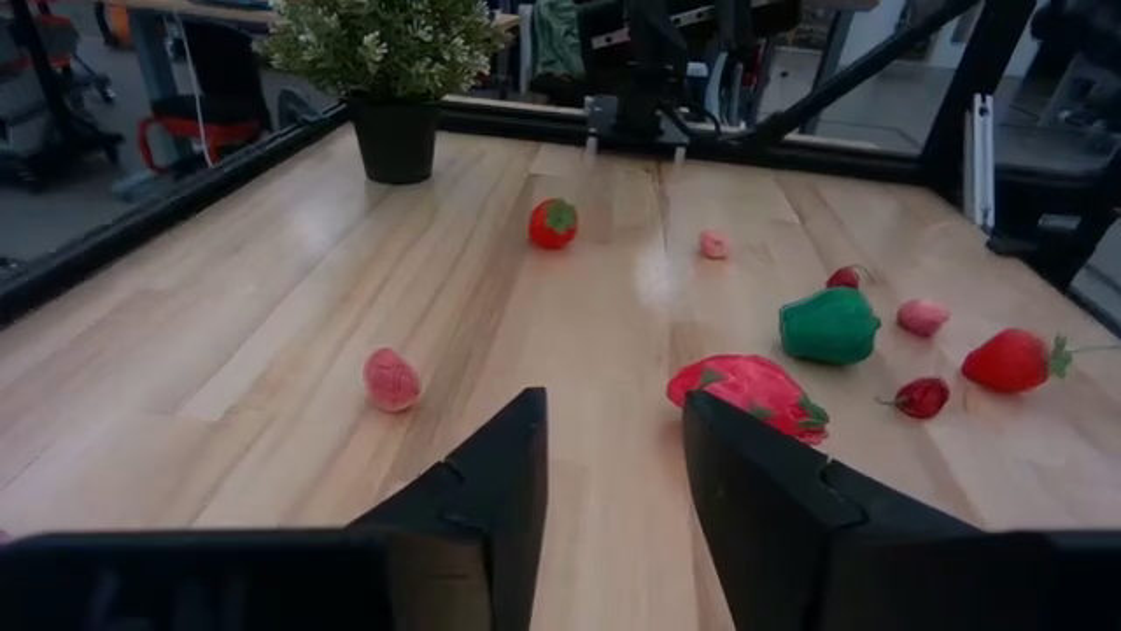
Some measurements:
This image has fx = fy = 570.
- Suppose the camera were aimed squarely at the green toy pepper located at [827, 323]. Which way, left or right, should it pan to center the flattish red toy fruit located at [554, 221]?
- left
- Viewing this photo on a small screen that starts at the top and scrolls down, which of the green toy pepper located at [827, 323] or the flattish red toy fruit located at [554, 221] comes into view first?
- the flattish red toy fruit
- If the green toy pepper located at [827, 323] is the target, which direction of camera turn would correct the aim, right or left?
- right
